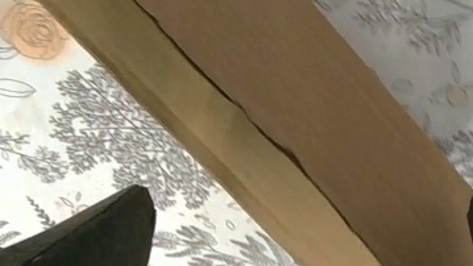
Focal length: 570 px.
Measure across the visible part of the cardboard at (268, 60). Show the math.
True size ≈ 3.2 cm
Edges: (228, 98), (319, 13)
Size in pixels = sqrt((319 - 228)^2 + (98 - 13)^2) = 125 px
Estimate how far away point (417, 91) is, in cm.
26.2
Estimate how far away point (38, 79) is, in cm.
25.8
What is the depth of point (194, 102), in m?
0.153
